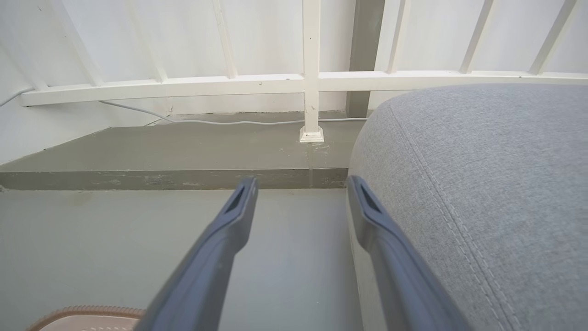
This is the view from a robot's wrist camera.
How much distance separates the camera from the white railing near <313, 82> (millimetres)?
around 566 mm
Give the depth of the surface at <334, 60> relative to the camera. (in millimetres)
around 766 mm
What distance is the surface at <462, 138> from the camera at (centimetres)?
around 20.4 cm
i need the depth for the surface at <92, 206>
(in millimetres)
around 609 mm
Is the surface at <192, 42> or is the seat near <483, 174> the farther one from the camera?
the surface at <192, 42>
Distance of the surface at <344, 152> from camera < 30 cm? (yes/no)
no
